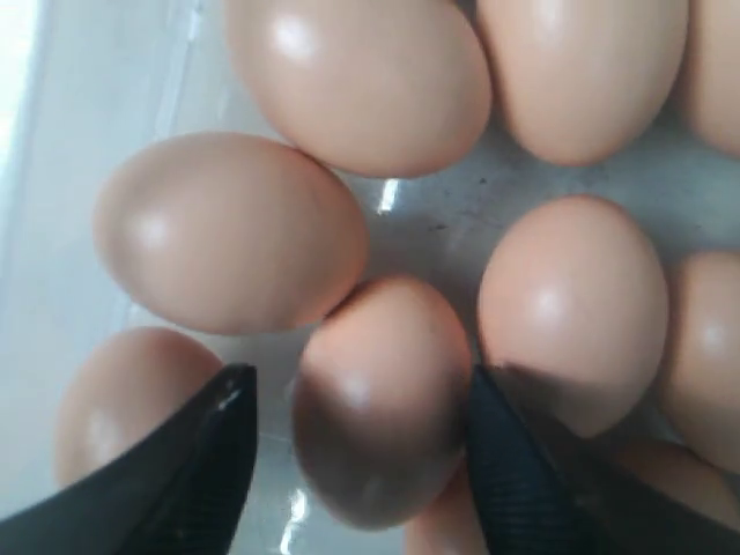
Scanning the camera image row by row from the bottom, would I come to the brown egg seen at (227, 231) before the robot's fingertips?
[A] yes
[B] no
[B] no
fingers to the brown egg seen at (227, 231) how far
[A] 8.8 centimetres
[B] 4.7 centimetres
[B] 4.7 centimetres
